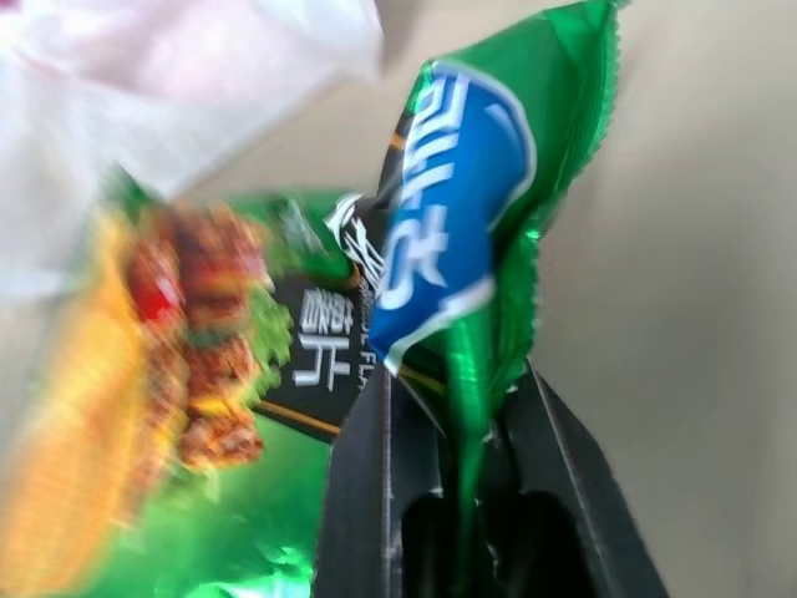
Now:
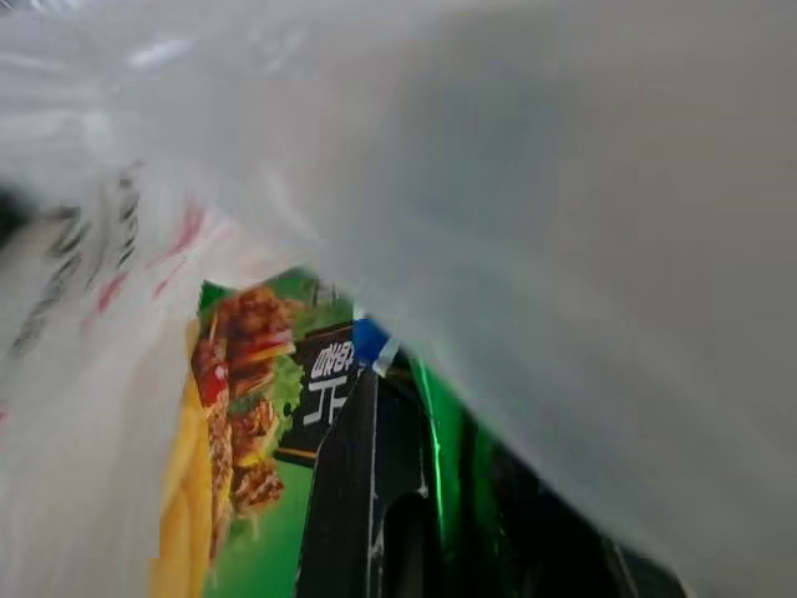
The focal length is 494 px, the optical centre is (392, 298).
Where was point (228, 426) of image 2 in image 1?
moved
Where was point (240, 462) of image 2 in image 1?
moved
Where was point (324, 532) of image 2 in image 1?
on the gripper
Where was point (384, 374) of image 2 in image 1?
on the gripper
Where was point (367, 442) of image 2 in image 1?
on the gripper
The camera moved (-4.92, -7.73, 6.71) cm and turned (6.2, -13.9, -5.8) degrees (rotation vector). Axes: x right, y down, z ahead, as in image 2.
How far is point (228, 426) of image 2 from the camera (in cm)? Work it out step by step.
Match in image 1: it moved, so can't triangulate
Depth ~ 12.5 cm
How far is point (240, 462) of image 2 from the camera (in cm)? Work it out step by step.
Match in image 1: it moved, so can't triangulate
Depth ~ 11.7 cm
